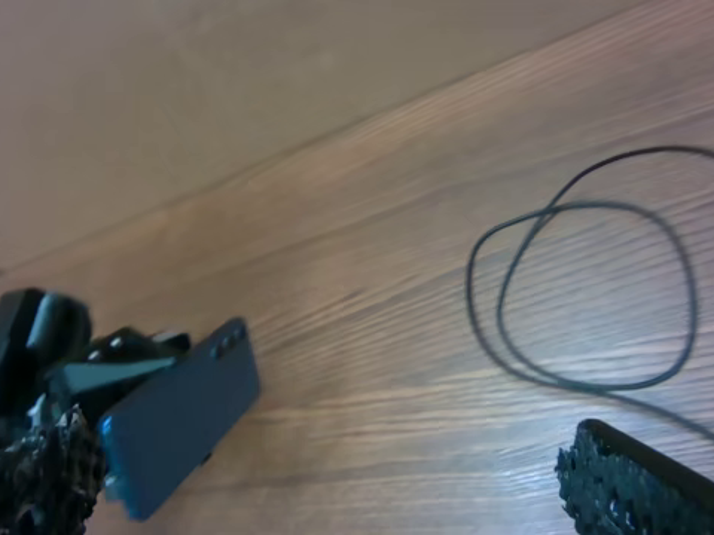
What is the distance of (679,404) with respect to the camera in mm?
393

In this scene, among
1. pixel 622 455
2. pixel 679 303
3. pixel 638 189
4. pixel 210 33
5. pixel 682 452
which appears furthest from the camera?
pixel 210 33

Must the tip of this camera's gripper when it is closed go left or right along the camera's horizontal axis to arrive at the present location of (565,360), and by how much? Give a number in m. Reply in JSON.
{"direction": "right", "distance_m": 0.192}

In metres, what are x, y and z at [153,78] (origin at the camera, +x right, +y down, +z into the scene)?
(-0.254, -0.237, 0.590)

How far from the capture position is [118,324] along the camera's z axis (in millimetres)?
738

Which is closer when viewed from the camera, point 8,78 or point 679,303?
point 679,303

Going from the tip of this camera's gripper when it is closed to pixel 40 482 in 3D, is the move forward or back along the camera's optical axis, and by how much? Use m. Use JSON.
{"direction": "back", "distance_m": 0.021}

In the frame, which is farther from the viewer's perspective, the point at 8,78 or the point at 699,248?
the point at 8,78

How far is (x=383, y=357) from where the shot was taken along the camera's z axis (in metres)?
0.521

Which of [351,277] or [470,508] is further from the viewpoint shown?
[351,277]

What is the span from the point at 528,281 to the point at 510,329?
0.169ft

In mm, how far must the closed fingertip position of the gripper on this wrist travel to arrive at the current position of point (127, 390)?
303

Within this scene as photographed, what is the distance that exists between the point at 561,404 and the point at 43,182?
78.4 cm

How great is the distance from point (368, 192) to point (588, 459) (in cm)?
54.9

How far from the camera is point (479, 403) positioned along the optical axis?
18.10 inches

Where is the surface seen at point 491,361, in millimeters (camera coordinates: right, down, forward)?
(129, 91, 470)

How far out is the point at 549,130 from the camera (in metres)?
0.542

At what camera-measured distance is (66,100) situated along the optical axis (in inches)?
23.92

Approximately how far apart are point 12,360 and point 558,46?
2.131 ft

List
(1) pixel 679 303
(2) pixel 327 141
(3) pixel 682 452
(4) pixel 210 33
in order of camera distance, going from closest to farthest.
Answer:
(3) pixel 682 452
(1) pixel 679 303
(4) pixel 210 33
(2) pixel 327 141

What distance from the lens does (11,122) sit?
24.84 inches

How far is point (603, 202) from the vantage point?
48.3 cm

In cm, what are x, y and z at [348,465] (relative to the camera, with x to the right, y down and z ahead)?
(-0.9, 20.2, 49.1)

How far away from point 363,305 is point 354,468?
17.5 centimetres

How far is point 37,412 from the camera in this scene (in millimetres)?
355

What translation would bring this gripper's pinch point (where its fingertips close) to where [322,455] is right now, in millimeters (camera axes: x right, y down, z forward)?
(-33, 164, 412)

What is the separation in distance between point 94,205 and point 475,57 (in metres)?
0.644
